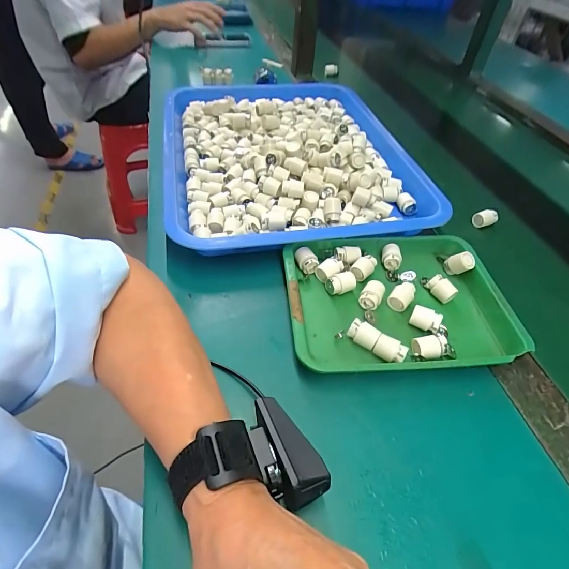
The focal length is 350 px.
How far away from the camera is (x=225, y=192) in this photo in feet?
1.474

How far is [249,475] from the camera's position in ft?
0.641

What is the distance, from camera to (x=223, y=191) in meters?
0.452

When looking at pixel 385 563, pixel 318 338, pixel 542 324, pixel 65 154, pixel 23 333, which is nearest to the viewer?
pixel 23 333

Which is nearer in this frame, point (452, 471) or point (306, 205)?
point (452, 471)

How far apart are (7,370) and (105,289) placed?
72mm

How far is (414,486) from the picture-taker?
0.259 metres

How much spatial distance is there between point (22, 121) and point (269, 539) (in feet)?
7.535

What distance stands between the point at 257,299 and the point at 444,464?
215 mm

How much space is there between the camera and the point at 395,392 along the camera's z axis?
30.3cm

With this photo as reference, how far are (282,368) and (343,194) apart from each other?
25.9cm

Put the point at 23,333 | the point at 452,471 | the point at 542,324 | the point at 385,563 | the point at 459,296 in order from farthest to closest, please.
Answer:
1. the point at 542,324
2. the point at 459,296
3. the point at 452,471
4. the point at 385,563
5. the point at 23,333

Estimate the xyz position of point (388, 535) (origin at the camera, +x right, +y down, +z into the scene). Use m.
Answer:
(0.070, 0.168, 0.236)

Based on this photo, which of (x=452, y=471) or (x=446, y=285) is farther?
(x=446, y=285)

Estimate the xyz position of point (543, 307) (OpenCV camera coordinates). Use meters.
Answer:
(0.322, 0.029, 0.438)

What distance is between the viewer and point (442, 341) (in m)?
0.316

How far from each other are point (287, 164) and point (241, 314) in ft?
0.711

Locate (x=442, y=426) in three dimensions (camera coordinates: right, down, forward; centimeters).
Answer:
(13.0, 11.7, 29.0)

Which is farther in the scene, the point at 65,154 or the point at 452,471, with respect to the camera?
the point at 65,154

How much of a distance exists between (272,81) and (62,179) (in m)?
1.650

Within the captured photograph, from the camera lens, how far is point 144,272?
291 mm

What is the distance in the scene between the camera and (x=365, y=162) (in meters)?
0.506

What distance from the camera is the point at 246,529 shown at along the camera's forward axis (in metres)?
0.170
